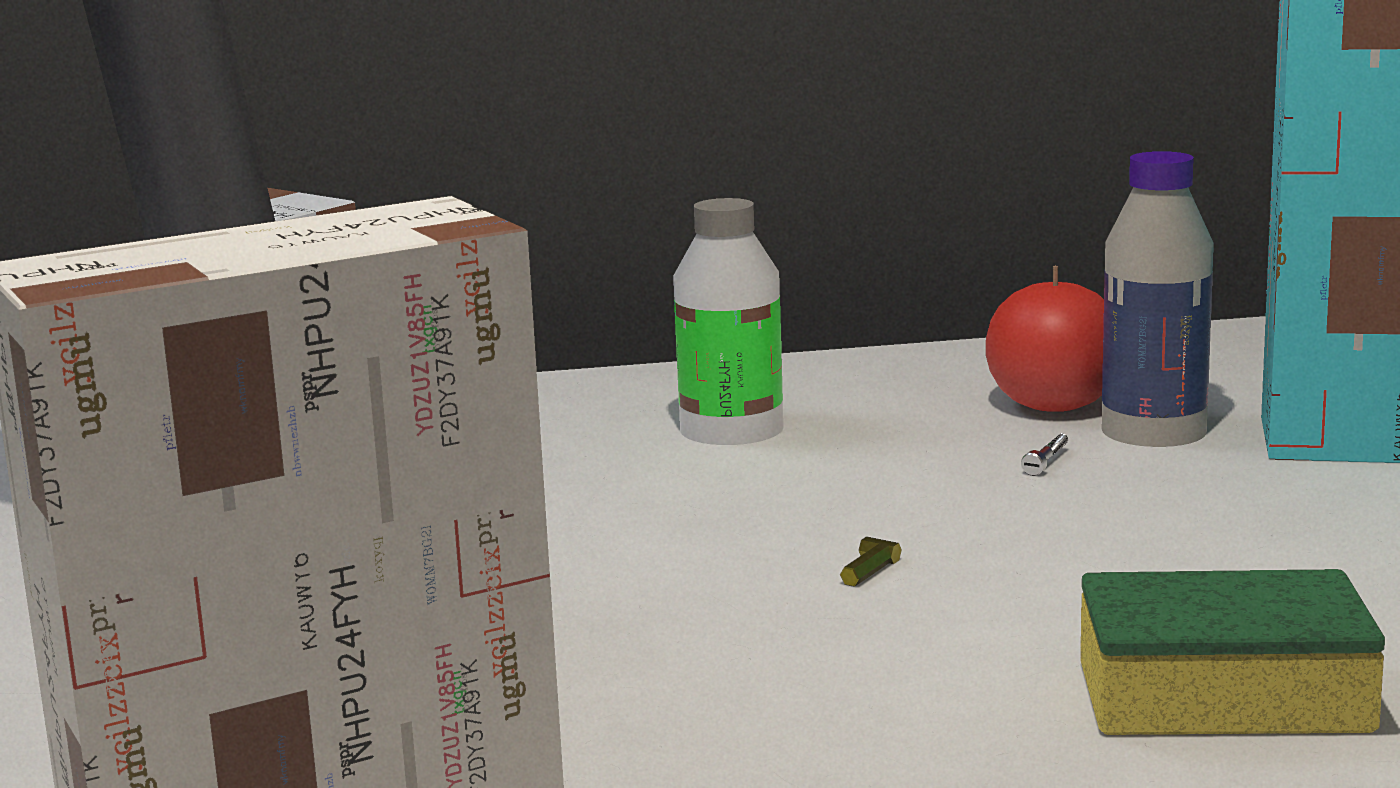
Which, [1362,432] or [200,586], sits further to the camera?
[1362,432]

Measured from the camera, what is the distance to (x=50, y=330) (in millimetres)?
563

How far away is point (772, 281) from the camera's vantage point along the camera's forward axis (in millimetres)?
1039

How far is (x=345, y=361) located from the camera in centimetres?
60.7

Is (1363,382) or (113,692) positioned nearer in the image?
(113,692)

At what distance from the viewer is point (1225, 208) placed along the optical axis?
52.50 inches

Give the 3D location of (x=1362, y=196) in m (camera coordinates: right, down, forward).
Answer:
(0.303, -0.090, 0.953)

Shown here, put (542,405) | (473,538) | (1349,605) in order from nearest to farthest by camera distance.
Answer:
(473,538) < (1349,605) < (542,405)

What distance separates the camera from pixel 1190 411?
1.021 metres

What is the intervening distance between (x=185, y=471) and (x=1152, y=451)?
563mm

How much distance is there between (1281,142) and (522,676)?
1.602 feet

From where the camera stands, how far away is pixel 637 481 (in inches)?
39.57

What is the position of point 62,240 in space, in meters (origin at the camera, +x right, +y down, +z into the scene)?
(-0.380, -0.091, 1.239)

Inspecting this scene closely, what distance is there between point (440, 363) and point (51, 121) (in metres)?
0.686

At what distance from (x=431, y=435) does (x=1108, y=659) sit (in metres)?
0.257

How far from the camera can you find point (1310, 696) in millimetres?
723

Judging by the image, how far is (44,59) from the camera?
1.207 metres
